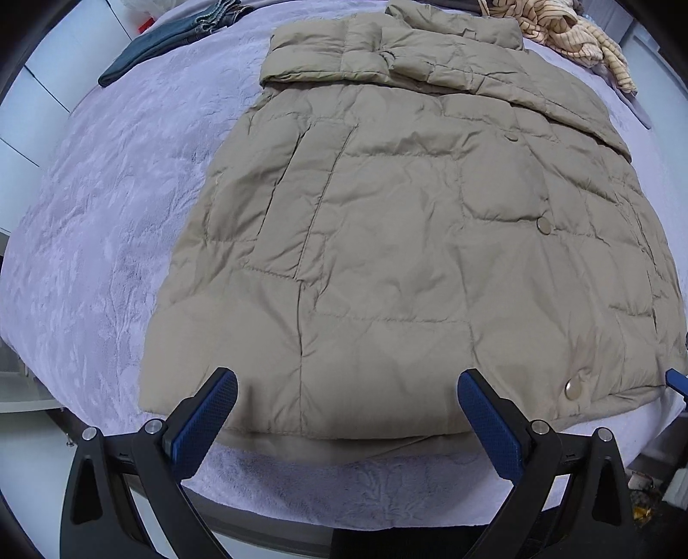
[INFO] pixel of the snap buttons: (545,225)
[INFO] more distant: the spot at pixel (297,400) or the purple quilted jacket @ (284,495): no purple quilted jacket visible
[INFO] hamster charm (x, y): hamster charm not visible
